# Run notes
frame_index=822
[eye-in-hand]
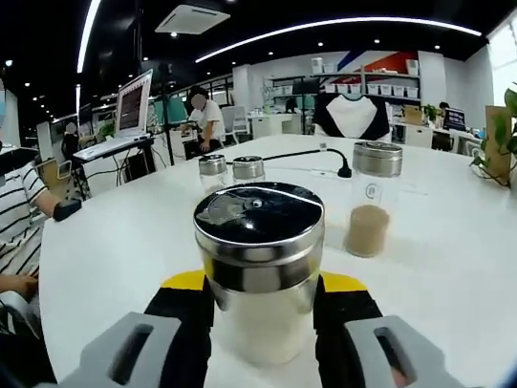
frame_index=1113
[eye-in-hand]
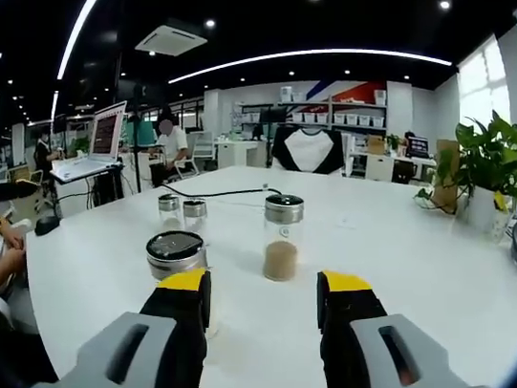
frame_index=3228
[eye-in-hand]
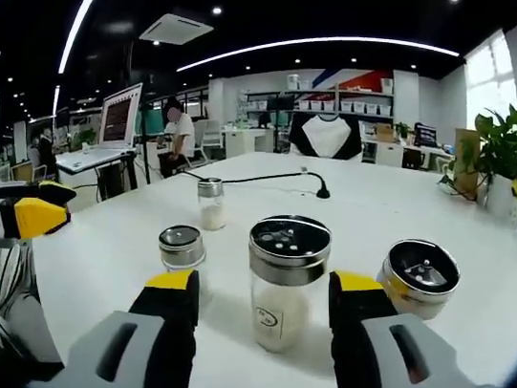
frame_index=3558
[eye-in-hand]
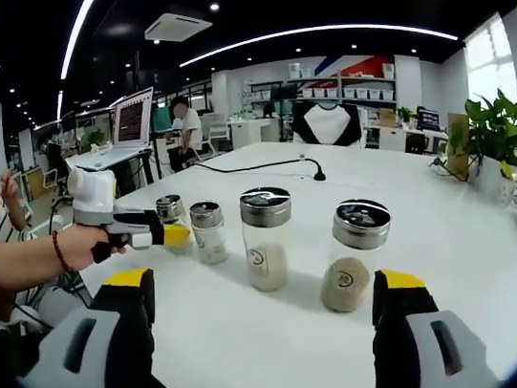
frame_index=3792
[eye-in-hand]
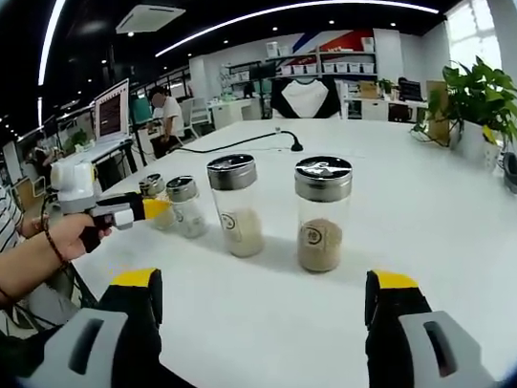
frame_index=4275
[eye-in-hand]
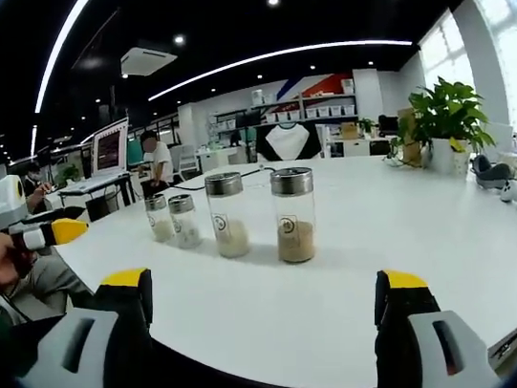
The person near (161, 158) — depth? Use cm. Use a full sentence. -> The distance from the camera to the person near (161, 158) comes out to 229.9cm.
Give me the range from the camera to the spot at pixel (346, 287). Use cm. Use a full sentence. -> As far as I can tell, the spot at pixel (346, 287) is 19.6cm from the camera.
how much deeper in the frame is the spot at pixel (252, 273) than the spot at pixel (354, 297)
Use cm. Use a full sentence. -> The depth gap between the spot at pixel (354, 297) and the farther spot at pixel (252, 273) is 7.5cm.
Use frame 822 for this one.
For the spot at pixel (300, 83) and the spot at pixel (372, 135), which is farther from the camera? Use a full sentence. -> Seen from the camera, of the spot at pixel (300, 83) and the spot at pixel (372, 135) the further one is the spot at pixel (300, 83).
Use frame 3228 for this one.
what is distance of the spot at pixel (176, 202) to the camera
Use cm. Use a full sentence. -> Looking through the camera, the spot at pixel (176, 202) is about 47.4cm away.
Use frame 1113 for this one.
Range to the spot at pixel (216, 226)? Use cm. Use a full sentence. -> The depth of the spot at pixel (216, 226) is 45.4cm.
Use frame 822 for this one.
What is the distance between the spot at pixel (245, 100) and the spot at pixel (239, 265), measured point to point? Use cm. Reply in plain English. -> Straight-line distance, the spot at pixel (245, 100) to the spot at pixel (239, 265): 645.5cm.
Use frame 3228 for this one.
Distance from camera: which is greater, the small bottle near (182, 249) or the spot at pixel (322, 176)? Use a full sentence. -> Measured from the camera, the farther of the small bottle near (182, 249) and the spot at pixel (322, 176) is the spot at pixel (322, 176).
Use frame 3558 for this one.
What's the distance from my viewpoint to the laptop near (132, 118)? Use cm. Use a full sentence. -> The range from the camera to the laptop near (132, 118) is 69.9cm.
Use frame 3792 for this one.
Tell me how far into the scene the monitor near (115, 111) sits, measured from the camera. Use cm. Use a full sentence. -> In camera coordinates, the monitor near (115, 111) has a depth of 63.5cm.
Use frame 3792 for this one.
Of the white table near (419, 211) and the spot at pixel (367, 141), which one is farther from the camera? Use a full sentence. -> Checking the spot at pixel (367, 141) against the white table near (419, 211), the farther from the camera turns out to be the spot at pixel (367, 141).
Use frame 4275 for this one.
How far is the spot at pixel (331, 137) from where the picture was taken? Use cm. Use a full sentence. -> The estimated depth of the spot at pixel (331, 137) from the camera is 319.2cm.
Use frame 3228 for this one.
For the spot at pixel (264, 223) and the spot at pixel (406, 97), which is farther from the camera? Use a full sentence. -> Of the spot at pixel (264, 223) and the spot at pixel (406, 97), the one sitting further away is the spot at pixel (406, 97).
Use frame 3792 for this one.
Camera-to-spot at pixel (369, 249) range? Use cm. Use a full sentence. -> In camera coordinates, the spot at pixel (369, 249) has a depth of 22.6cm.
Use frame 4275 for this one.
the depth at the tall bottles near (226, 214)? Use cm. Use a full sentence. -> In camera coordinates, the tall bottles near (226, 214) have a depth of 27.6cm.
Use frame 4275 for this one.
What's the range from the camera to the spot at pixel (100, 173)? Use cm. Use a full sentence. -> The camera is separated from the spot at pixel (100, 173) by 76.9cm.
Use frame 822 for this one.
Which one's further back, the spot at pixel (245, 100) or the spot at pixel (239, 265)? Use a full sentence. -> Out of the spot at pixel (245, 100) and the spot at pixel (239, 265), the one further from the camera is the spot at pixel (245, 100).
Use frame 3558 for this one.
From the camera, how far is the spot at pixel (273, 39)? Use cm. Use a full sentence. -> From the lens, the spot at pixel (273, 39) is about 401.4cm away.
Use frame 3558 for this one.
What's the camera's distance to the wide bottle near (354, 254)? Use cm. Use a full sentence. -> The distance from the camera to the wide bottle near (354, 254) is 15.4cm.
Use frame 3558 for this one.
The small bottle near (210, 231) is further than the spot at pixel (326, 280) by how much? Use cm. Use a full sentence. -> The small bottle near (210, 231) sits deeper in the scene than the spot at pixel (326, 280), by 6.6cm.
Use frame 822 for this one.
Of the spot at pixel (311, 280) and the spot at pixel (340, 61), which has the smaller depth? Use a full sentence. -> From the camera's viewpoint, the closer of the spot at pixel (311, 280) and the spot at pixel (340, 61) is the spot at pixel (311, 280).
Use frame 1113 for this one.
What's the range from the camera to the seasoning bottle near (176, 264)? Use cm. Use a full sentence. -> The seasoning bottle near (176, 264) is at a depth of 13.7cm.
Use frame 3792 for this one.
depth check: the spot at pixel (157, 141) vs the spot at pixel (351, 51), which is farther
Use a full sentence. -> Measured from the camera, the farther of the spot at pixel (157, 141) and the spot at pixel (351, 51) is the spot at pixel (351, 51).
